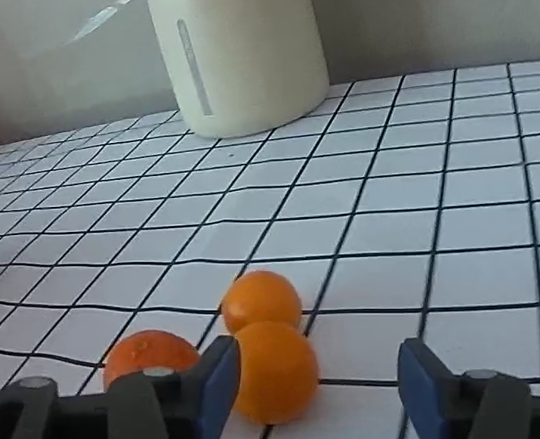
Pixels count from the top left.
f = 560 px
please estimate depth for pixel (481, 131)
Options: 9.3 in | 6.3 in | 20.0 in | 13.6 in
13.6 in
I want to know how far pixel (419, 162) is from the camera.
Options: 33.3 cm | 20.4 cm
33.3 cm
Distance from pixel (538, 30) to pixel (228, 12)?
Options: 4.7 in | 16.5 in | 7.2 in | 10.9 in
10.9 in
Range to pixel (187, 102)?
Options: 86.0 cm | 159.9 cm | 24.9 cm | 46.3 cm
46.3 cm
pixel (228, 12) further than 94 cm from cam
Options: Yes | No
No
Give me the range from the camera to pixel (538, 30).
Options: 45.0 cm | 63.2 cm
45.0 cm
